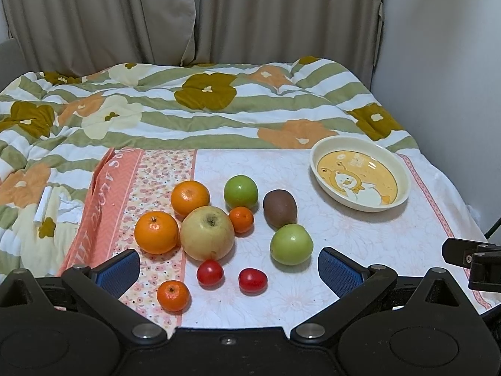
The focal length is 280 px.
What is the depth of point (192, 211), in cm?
35.3
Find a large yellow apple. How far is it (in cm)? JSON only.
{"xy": [207, 236], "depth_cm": 33.0}
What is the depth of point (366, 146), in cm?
51.2
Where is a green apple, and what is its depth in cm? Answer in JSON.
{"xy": [292, 246], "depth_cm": 33.1}
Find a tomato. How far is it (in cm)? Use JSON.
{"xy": [252, 279], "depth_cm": 31.8}
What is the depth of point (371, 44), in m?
1.237
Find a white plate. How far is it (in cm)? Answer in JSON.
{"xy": [354, 179], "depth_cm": 46.9}
